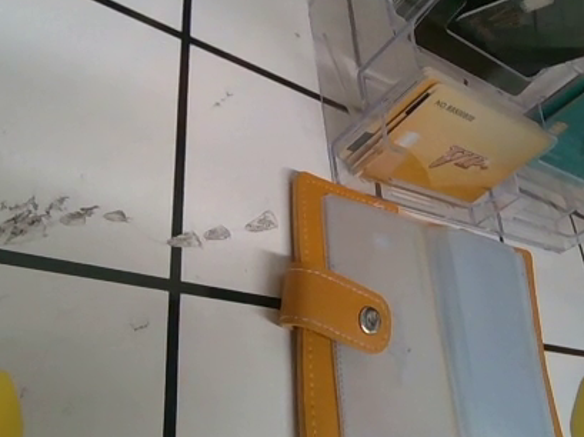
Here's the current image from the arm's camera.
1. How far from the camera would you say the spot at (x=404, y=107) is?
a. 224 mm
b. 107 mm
a
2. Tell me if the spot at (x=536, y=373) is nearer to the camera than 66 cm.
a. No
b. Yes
b
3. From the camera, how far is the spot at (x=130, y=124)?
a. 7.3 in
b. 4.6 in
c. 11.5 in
a
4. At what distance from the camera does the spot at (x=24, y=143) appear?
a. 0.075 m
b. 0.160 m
b
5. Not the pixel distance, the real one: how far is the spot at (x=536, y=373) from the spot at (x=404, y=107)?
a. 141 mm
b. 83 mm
a
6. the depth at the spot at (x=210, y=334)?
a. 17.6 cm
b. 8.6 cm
a
